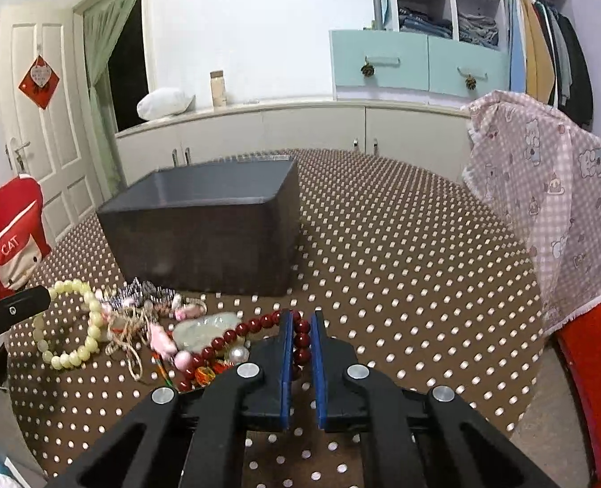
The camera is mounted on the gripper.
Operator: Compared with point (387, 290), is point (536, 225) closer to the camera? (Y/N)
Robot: N.
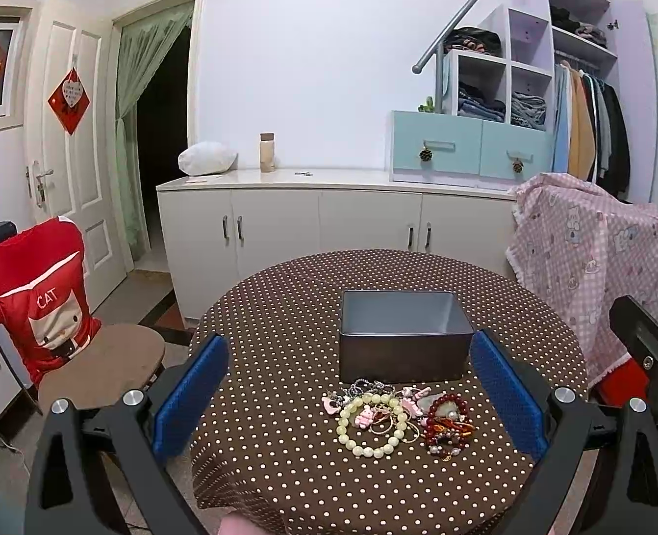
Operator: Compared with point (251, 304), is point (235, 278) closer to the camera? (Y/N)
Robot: N.
